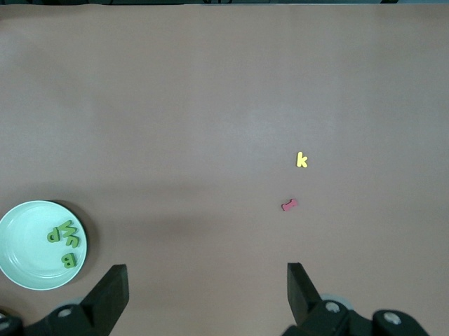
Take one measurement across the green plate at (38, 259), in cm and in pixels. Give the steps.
Physical span ≈ 19.7 cm
Opposite edges: (43, 201), (43, 290)
Span in the image = 290 − 201 = 89 px
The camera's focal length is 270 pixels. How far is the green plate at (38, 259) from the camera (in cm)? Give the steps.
Depth = focal length × physical span ÷ span in the image = 270 × 19.7 ÷ 89 = 59.8 cm
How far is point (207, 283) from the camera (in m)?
0.622
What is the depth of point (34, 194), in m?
0.604
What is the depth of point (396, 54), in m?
0.598
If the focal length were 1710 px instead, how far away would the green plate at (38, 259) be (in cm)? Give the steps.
Depth = focal length × physical span ÷ span in the image = 1710 × 19.7 ÷ 89 = 378.5 cm
